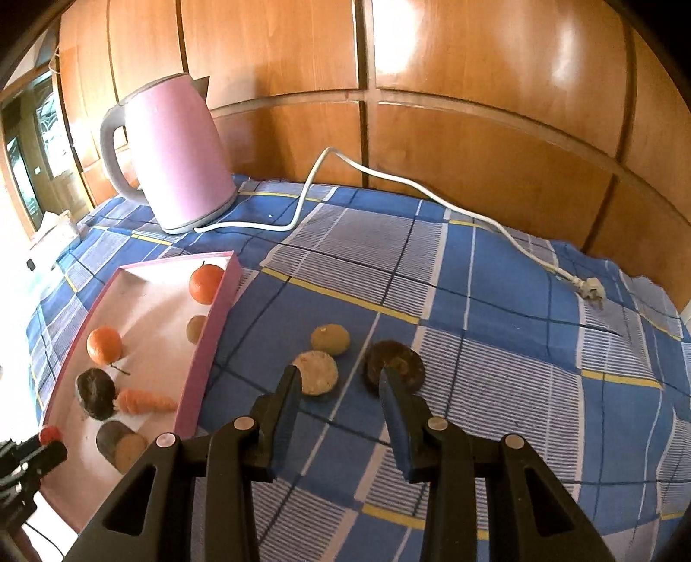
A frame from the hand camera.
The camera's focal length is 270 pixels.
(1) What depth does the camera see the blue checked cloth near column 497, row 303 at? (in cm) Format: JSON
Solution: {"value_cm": 22.8}
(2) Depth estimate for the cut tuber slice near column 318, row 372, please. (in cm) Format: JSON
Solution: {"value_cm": 17.1}
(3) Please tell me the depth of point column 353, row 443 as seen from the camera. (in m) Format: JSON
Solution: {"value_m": 0.158}
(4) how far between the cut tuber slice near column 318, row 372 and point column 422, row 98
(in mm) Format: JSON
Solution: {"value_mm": 356}
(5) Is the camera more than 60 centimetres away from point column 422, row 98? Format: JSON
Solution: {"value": false}
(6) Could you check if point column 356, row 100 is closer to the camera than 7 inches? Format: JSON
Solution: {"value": false}
